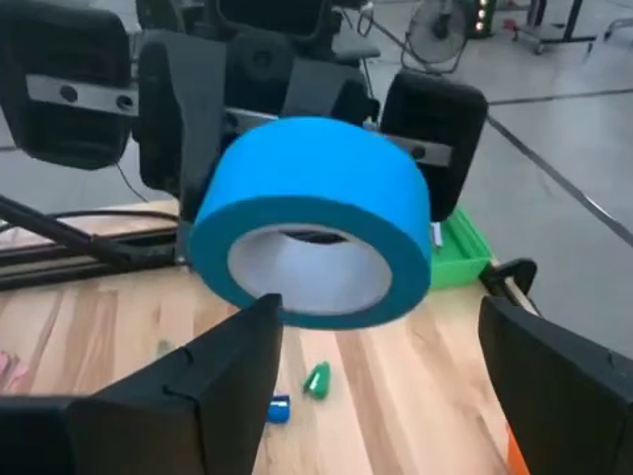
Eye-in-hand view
(1) Nearer to camera: point (276,391), or point (232,91)?
Solution: point (232,91)
(2) Tell me the distance between point (232,91) and point (553,209).
Solution: approximately 92.4 in
(3) Give me the difference in range between point (517,32) and point (137,355), the first being farther.
Solution: approximately 151.9 in
(4) What's the camera depth reading for point (615,413)?
Solution: approximately 2.3 in
(5) Please report the distance between the lens and point (553,209).
Solution: approximately 84.7 in
